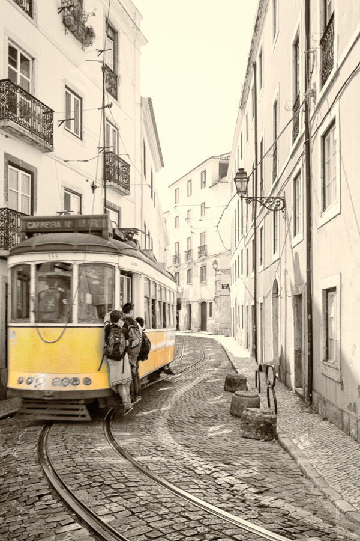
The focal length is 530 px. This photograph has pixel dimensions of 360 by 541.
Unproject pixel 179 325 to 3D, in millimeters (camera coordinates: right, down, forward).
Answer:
(-92, 5627, 54031)

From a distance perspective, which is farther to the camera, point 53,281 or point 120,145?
point 120,145

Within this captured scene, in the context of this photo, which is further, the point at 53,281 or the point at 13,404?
the point at 13,404

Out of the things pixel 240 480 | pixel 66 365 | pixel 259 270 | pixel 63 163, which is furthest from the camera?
pixel 259 270

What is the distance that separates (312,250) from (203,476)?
581cm

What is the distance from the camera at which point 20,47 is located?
13469mm

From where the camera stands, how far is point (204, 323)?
1975 inches

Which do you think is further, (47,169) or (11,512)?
(47,169)

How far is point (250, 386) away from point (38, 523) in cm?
952

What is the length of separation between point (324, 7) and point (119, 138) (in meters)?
11.9

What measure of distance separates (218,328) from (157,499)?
39.2 metres

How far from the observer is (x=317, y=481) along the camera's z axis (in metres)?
5.65

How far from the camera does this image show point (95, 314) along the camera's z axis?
8359 millimetres

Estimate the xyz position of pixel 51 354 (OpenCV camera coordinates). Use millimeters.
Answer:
(-1967, 1294, 8094)

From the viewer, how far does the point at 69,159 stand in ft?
53.1

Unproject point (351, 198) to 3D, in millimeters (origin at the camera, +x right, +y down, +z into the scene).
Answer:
(2517, -1062, 7746)

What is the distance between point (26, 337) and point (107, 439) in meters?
2.15

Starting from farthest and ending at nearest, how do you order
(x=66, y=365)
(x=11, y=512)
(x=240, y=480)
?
(x=66, y=365) > (x=240, y=480) > (x=11, y=512)

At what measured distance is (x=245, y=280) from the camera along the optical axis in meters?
27.4

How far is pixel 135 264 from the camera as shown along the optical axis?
9602mm

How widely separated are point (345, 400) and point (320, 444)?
97 cm

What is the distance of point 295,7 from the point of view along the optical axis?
12.3 meters

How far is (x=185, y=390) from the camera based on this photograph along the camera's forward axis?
12641mm
